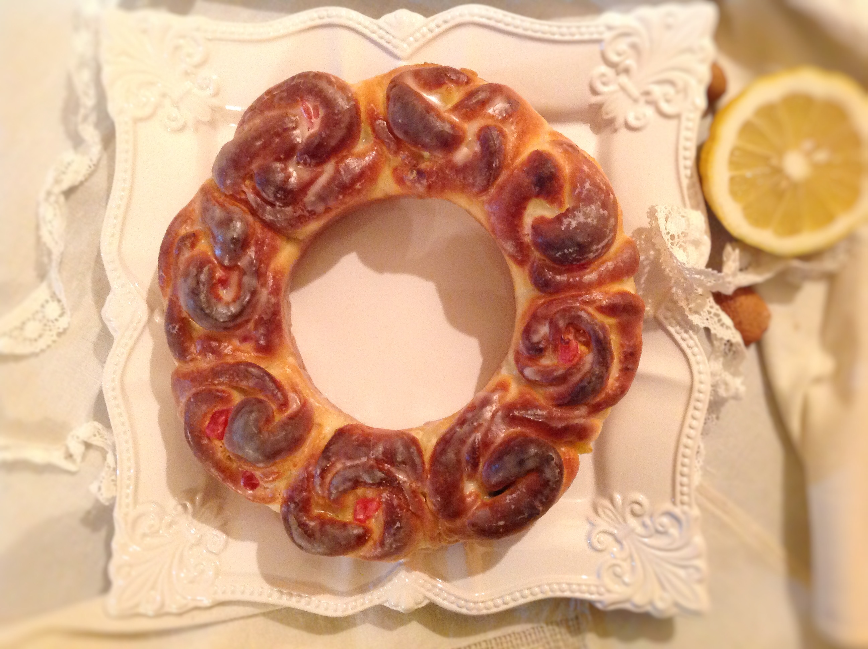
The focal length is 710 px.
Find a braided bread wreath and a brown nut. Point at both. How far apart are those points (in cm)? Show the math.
Braided bread wreath: at (267, 369), depth ≈ 29.7 cm
Brown nut: at (745, 313), depth ≈ 31.1 cm
Difference in the image plane ≈ 20.7 cm
Depth difference = 31.1 − 29.7 = 1.4 cm
Distance = √(difference in the image plane² + depth difference²) = √(20.7² + 1.4²) = 20.7 cm
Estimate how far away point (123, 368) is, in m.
0.316
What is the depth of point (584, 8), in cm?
32.3
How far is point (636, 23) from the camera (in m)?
0.307
